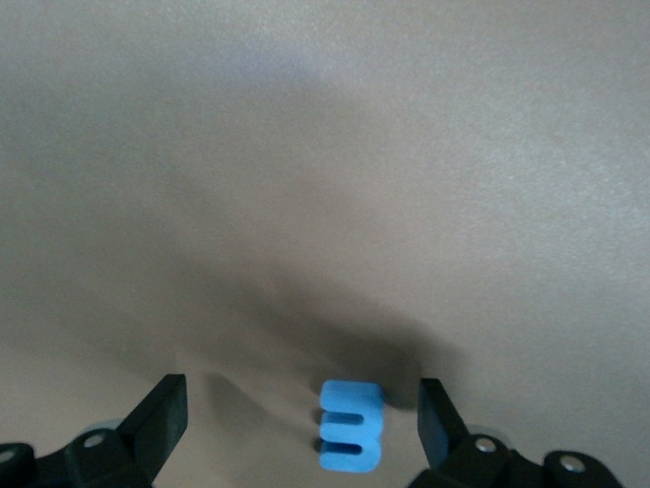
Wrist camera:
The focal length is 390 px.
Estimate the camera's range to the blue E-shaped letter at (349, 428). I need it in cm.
Approx. 14.6 cm
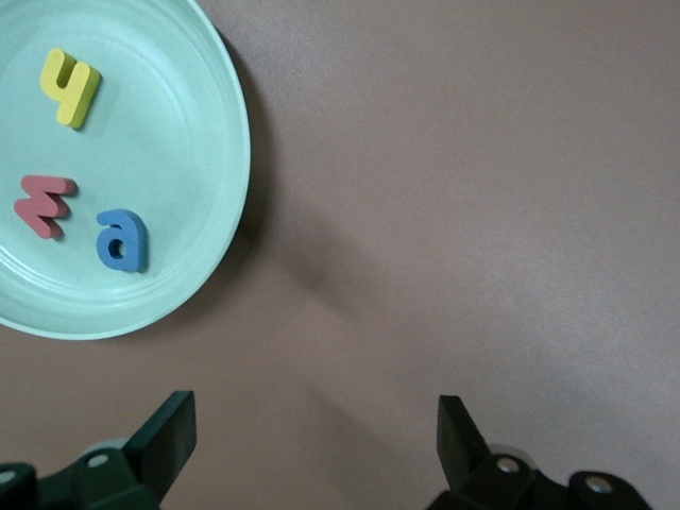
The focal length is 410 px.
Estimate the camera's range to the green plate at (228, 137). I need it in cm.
Approx. 21.2 cm
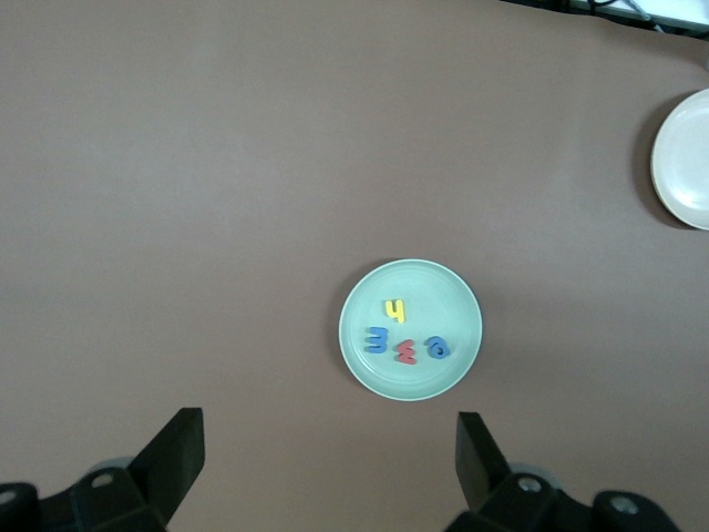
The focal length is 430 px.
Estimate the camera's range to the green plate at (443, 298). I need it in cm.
Approx. 61.3 cm
